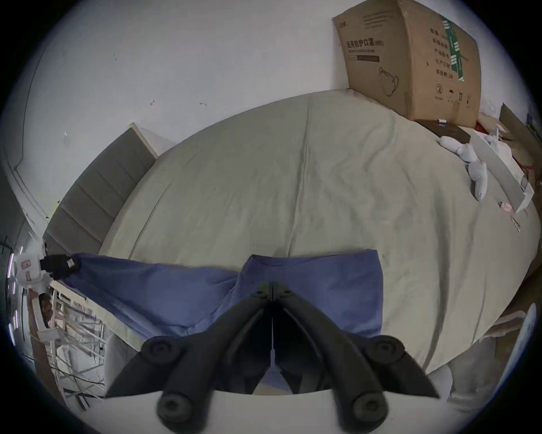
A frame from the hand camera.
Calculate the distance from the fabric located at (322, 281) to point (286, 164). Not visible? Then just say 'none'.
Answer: around 10.8 inches
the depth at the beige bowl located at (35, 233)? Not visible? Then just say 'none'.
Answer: none
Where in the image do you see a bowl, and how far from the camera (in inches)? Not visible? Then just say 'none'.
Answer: none
